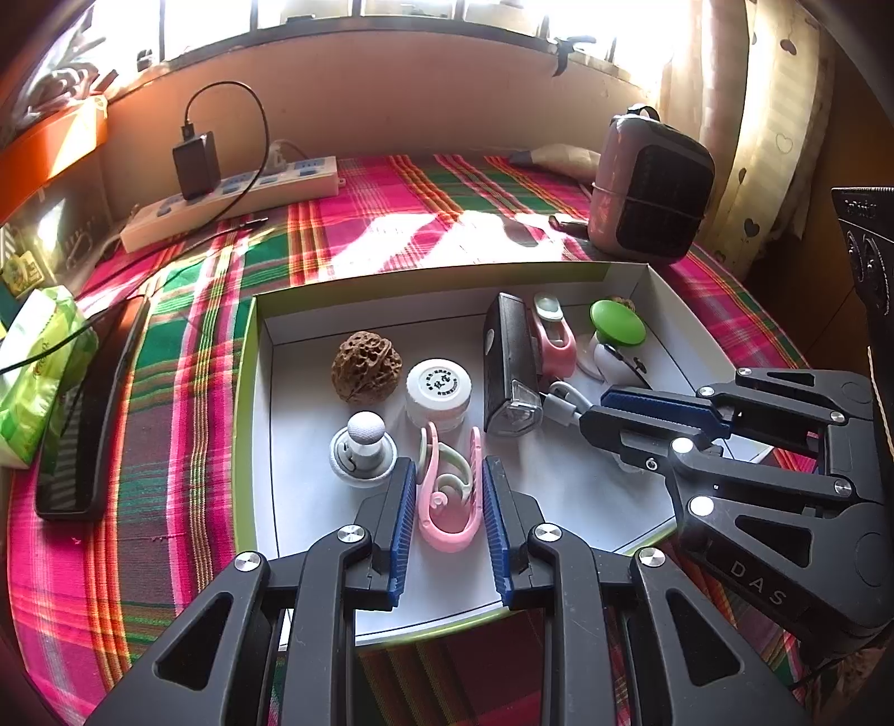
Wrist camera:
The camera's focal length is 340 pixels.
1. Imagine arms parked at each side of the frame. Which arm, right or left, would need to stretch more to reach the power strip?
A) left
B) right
B
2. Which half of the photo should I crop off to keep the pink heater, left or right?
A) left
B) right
A
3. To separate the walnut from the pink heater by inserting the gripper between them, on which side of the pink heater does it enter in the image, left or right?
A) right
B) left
B
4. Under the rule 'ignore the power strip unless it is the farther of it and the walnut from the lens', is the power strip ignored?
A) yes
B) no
B
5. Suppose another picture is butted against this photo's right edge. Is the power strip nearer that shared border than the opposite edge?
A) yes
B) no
B
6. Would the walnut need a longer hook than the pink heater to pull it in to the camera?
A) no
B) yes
A
